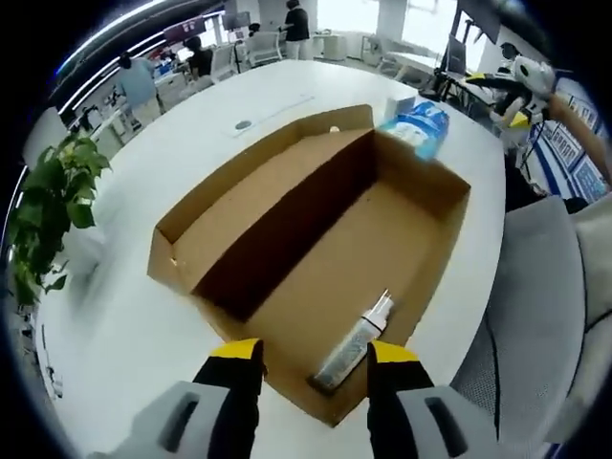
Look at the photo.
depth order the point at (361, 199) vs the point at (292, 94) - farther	The point at (292, 94)
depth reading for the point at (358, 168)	26 centimeters
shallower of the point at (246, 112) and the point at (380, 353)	The point at (380, 353)
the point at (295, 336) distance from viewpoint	21 centimeters
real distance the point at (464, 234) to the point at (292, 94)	58 centimeters
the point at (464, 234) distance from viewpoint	26 centimeters
